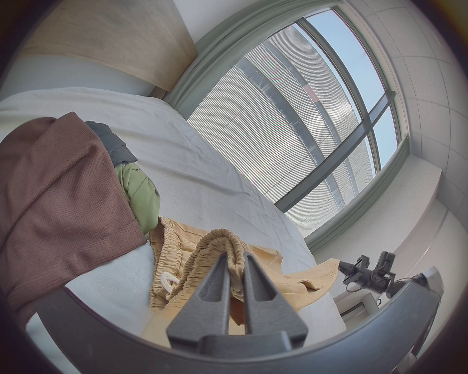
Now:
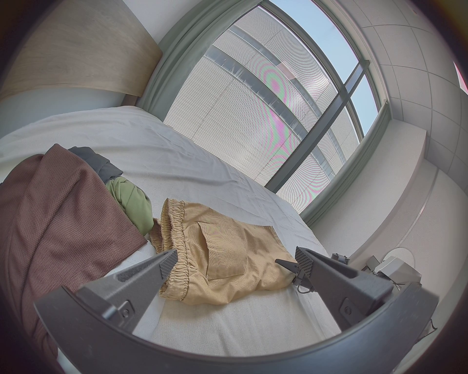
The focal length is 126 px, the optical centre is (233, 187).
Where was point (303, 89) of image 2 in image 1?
[325, 113]
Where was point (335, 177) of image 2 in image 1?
[345, 208]
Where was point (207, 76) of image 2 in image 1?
[236, 85]
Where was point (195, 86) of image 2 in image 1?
[222, 93]
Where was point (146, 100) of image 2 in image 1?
[173, 97]
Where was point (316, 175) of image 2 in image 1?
[325, 202]
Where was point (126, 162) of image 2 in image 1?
[142, 150]
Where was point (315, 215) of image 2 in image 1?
[319, 243]
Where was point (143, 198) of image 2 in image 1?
[153, 192]
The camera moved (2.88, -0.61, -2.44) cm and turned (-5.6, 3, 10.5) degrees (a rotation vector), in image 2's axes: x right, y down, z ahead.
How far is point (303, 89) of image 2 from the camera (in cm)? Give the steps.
Match in image 1: (325, 113)
Lens distortion: too large to triangulate
Depth by eye ≈ 102.7 cm
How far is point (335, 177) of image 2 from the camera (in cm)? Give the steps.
Match in image 1: (345, 208)
Lens distortion: too large to triangulate
Depth by eye ≈ 152.1 cm
